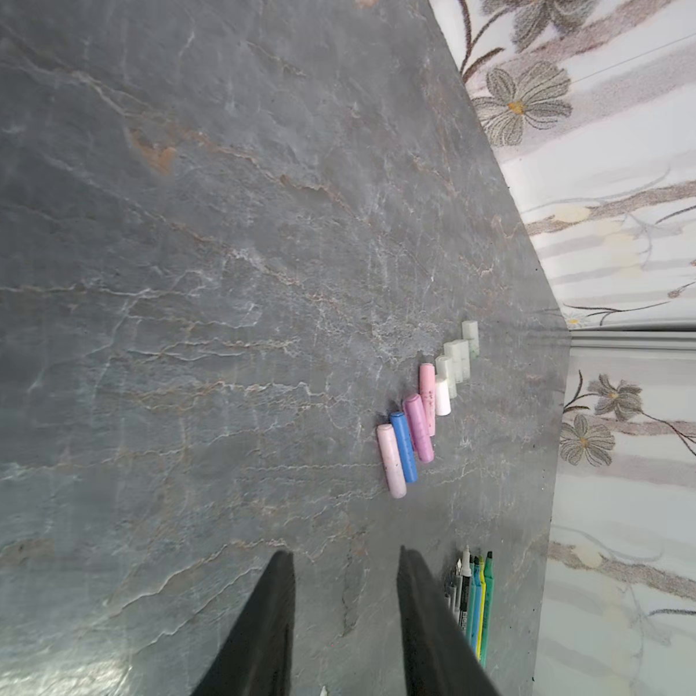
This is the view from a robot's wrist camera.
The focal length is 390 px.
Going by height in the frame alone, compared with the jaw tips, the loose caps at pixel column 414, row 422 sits higher.
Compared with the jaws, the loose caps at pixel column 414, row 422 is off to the right.
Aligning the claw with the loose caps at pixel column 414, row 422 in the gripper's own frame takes 6cm right and 10cm down.
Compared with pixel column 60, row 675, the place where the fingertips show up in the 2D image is higher.
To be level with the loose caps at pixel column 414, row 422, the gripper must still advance 19cm.
